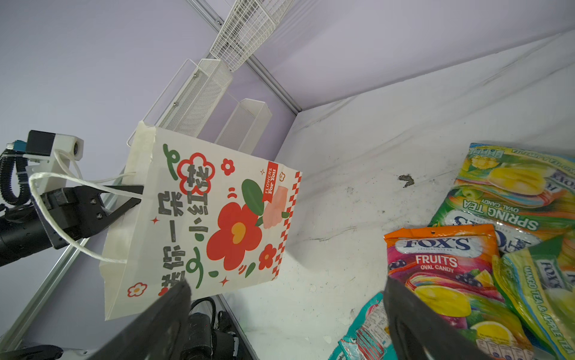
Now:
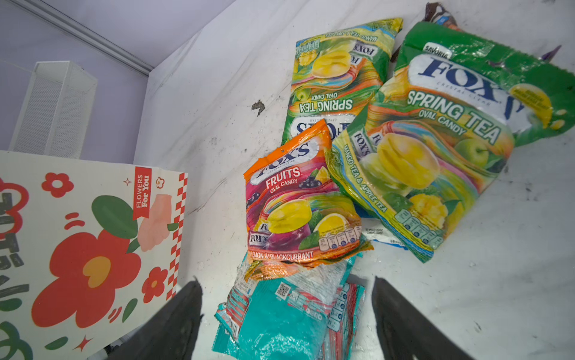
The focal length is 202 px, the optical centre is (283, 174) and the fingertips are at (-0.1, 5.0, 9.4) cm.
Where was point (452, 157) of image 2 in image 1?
out of view
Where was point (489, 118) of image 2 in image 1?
out of view
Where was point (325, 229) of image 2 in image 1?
[485, 333]
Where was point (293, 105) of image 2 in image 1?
[455, 198]
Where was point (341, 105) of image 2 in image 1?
[522, 222]
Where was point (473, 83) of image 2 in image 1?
out of view
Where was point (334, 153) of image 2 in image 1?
[506, 266]
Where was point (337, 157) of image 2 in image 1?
[510, 271]
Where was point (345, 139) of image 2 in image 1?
[526, 260]
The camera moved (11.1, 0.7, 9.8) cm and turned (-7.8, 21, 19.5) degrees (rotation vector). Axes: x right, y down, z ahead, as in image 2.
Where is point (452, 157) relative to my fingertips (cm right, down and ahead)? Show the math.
In image 1: out of view, so can't triangulate
Depth by eye ~ 15.0 cm
Right of the camera = (x - centre x) * depth / focal length = (452 - 283) * 15.0 / 202 = 12.5 cm
Down from the camera = (y - centre y) * depth / focal length = (157 - 174) * 15.0 / 202 = -1.3 cm
Offset = (right, down, depth) - fingertips = (12.5, -1.3, 15.0) - (-0.1, 5.0, 9.4) = (12.6, -6.3, 5.6) cm
Between the fingers? no
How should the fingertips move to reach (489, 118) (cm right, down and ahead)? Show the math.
In image 1: out of view, so can't triangulate
Depth by eye ~ 14.3 cm
Right of the camera ~ 14.6 cm
Down from the camera ~ -3.7 cm
Offset = (right, down, depth) - fingertips = (14.6, -3.7, 14.3) - (-0.1, 5.0, 9.4) = (14.7, -8.7, 4.9) cm
Between the fingers? no
